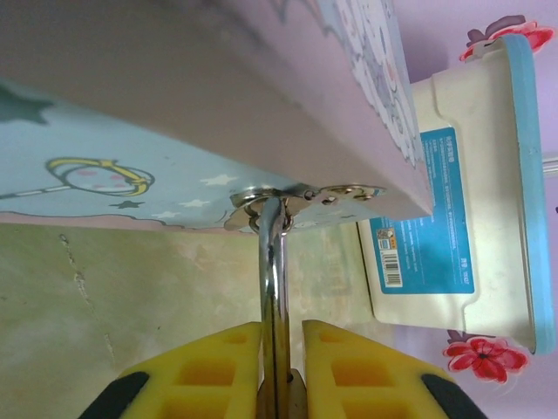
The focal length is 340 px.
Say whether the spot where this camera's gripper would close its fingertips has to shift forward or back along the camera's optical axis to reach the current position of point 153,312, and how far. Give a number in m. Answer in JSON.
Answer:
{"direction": "forward", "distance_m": 0.021}

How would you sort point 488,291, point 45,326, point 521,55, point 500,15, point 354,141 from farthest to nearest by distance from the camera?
point 500,15, point 488,291, point 521,55, point 45,326, point 354,141

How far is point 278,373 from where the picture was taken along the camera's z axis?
0.075m

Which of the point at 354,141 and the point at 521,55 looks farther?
the point at 521,55

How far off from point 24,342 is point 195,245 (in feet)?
0.223

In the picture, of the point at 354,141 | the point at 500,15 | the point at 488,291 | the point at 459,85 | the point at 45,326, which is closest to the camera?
the point at 354,141

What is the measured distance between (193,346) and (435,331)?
2.124 ft

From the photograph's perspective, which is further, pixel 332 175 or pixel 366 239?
pixel 366 239

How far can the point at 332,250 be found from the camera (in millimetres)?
316

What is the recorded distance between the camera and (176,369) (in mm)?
66

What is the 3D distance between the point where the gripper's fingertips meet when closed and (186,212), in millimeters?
40

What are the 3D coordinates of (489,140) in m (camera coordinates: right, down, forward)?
(0.201, -0.065, 0.324)

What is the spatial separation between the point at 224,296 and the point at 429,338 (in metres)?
0.578

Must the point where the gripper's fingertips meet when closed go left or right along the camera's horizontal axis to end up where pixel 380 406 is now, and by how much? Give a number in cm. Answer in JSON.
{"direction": "right", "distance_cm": 1.6}

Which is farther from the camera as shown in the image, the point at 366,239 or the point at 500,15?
the point at 500,15

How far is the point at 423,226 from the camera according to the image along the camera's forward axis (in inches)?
14.91

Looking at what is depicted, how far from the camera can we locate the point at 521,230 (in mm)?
325

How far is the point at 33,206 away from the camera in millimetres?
76

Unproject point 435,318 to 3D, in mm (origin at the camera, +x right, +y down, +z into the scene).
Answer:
(183, 127, 399)

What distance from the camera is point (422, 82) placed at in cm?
35.1

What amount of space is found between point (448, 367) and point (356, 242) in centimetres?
34.8

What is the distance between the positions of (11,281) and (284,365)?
66 millimetres

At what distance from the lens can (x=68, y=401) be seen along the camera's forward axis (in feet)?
0.286

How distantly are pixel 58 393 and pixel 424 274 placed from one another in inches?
14.91

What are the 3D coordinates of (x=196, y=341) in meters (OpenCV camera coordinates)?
(-0.019, 0.030, 0.077)

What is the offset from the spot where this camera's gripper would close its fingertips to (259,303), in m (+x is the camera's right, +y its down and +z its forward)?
(-0.012, 0.021, 0.089)

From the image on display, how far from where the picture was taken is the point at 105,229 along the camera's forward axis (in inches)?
4.01
